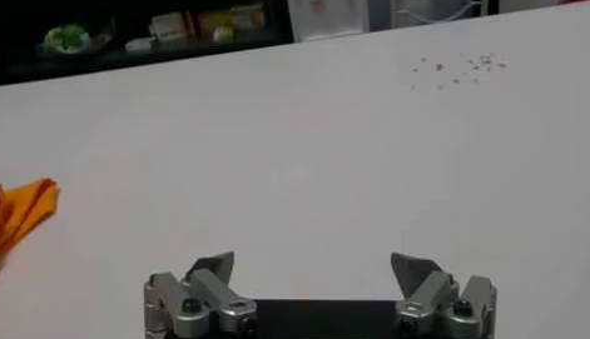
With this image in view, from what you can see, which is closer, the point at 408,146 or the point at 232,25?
the point at 408,146

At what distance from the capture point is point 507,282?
0.258 m

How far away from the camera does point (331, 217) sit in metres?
0.330

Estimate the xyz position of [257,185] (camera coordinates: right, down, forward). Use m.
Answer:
(-0.035, 0.015, 0.379)

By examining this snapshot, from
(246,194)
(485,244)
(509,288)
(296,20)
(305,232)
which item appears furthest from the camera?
(296,20)

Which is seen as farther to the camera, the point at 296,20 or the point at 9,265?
the point at 296,20

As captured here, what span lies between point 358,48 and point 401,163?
28.2cm

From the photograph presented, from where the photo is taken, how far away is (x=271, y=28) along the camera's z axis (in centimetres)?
178.4

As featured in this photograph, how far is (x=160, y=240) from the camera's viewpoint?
34.2 cm

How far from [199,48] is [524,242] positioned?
5.506 ft

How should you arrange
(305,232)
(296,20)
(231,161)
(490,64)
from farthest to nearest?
(296,20)
(490,64)
(231,161)
(305,232)

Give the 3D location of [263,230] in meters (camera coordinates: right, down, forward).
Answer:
(-0.025, 0.049, 0.331)

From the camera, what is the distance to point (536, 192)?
0.313 m

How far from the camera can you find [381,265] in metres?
0.284

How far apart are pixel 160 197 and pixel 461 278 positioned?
0.885ft

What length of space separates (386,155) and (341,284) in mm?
147

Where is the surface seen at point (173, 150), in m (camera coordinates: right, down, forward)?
(-0.135, -0.021, 0.454)

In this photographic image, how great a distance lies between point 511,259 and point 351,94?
27.4 cm

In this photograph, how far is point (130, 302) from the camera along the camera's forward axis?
0.296m

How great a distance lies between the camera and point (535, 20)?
565 mm

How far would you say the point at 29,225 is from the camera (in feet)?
1.258

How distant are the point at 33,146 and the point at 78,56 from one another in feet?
5.179

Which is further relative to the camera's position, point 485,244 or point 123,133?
point 123,133
